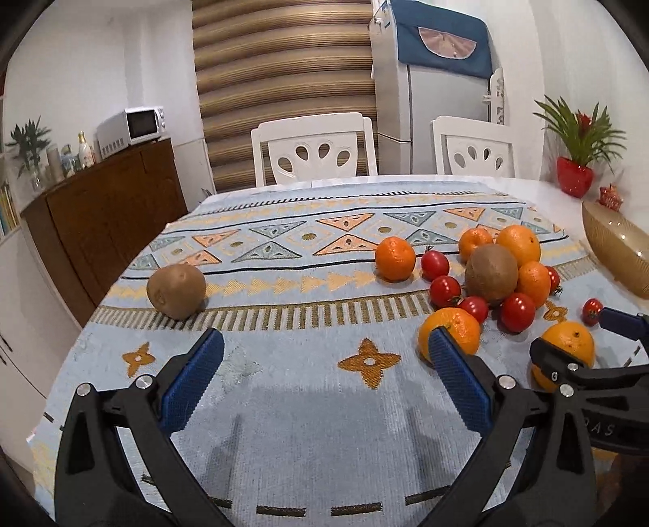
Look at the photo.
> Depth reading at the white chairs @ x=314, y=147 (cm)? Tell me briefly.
From where the picture was taken, the white chairs @ x=314, y=147 is about 69.6 cm away.
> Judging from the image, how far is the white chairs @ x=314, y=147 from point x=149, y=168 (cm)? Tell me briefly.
From the white chairs @ x=314, y=147 to point x=149, y=168 it is 119.0 cm.
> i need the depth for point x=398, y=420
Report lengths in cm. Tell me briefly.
Point x=398, y=420 appears at a camera distance of 12.5 cm.
